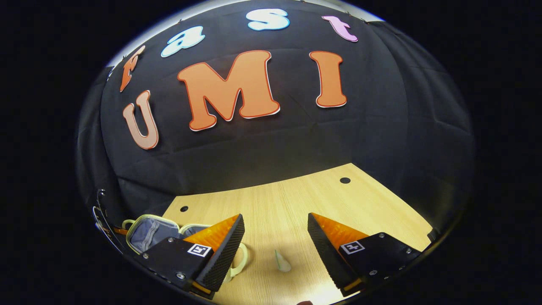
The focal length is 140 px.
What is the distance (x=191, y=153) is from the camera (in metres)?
0.54

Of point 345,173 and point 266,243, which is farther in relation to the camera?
point 345,173

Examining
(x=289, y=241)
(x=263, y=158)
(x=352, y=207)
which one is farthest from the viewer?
(x=263, y=158)

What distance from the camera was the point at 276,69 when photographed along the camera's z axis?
0.40 metres

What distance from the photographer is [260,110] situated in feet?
1.57

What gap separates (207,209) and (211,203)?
0.05 meters

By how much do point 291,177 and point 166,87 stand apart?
2.471 feet

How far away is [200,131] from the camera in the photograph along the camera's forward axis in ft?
1.60

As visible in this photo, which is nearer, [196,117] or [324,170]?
[196,117]

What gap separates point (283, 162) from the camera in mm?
628

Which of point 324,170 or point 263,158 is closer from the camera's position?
point 263,158

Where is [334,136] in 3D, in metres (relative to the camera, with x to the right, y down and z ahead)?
(0.299, -0.108, 0.590)

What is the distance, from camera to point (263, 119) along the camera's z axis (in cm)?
50.1

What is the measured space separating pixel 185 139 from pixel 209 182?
0.918 ft

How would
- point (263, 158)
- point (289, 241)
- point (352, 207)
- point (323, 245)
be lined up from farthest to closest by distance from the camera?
point (263, 158) → point (352, 207) → point (289, 241) → point (323, 245)

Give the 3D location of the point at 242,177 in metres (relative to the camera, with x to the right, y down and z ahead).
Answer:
(-0.140, 0.115, 0.646)

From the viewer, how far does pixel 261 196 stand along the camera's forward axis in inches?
23.72

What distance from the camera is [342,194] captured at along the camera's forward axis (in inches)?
19.97

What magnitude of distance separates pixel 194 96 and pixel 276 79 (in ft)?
1.02

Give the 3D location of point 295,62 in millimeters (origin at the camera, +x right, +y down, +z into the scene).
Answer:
(90, -397, 390)

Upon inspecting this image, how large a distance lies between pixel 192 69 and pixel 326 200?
78.1 cm

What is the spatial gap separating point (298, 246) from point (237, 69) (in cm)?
68.7

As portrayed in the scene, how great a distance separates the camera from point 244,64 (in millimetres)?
369
